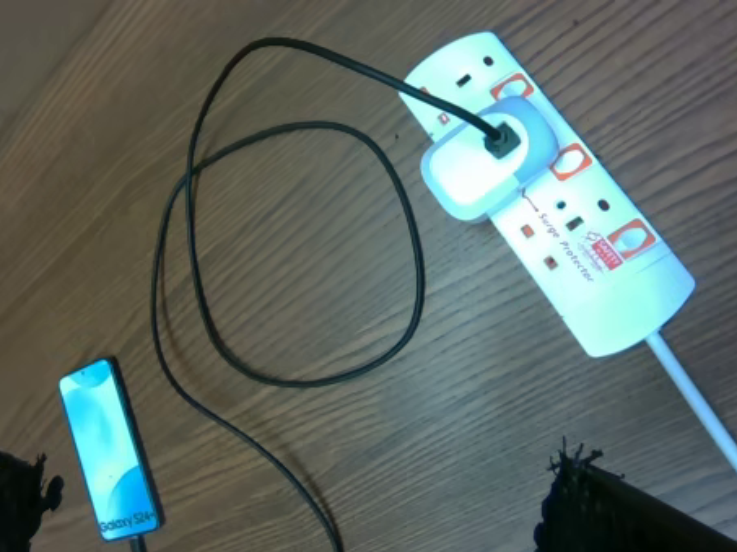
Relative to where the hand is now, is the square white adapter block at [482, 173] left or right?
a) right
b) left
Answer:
a
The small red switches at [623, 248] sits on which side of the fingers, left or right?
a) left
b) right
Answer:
b
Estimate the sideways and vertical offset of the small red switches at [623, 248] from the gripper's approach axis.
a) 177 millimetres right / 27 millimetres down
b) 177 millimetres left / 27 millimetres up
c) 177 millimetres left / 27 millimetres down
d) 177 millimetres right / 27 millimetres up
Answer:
a
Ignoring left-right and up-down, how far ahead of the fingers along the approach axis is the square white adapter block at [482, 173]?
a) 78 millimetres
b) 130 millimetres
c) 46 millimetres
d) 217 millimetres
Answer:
d
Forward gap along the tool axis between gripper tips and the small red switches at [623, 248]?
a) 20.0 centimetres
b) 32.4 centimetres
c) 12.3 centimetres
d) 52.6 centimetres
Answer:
a
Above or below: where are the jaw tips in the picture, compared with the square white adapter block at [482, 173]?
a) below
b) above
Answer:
a
